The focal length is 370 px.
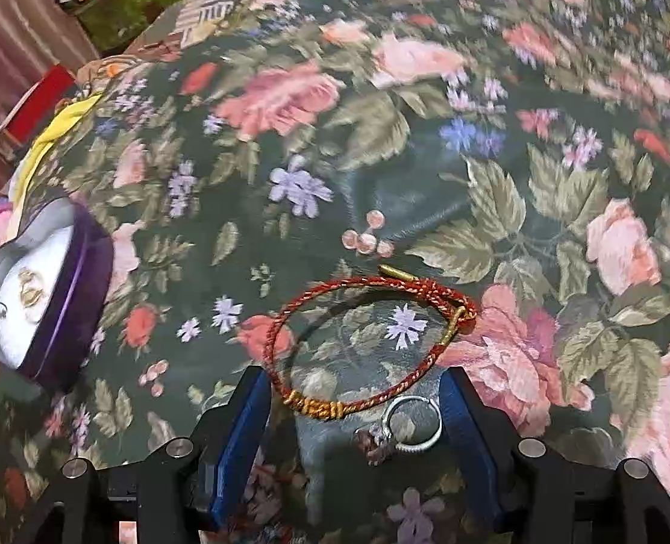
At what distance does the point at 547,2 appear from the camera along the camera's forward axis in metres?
0.318

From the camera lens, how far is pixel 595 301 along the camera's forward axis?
0.350 feet

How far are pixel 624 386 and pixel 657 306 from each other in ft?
0.114

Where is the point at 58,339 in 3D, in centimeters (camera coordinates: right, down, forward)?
(-13.0, 3.0, 13.7)

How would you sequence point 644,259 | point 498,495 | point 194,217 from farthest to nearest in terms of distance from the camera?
point 194,217 → point 644,259 → point 498,495

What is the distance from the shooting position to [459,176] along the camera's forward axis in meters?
0.130

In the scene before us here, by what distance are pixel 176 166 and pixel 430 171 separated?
12.9cm

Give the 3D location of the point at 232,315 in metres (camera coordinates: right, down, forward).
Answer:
(-0.042, 0.018, 0.150)

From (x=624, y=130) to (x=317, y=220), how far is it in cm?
14.4

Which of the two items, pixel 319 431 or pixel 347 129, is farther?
pixel 347 129

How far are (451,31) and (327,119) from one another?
0.402ft

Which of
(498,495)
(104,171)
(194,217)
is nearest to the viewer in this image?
(498,495)

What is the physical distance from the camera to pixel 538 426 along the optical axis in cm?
9.4

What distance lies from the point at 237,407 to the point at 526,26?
331mm

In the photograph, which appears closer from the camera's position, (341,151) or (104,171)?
(341,151)

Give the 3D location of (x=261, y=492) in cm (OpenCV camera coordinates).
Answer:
(-2.7, 7.8, 11.4)

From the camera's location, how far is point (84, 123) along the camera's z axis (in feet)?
0.833

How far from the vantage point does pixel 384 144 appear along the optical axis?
0.462ft

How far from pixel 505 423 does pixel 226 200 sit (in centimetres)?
13.9

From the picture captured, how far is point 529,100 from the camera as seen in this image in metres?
0.141

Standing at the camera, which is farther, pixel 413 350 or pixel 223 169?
pixel 223 169

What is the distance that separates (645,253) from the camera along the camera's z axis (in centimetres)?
10.2

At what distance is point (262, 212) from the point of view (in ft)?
0.494
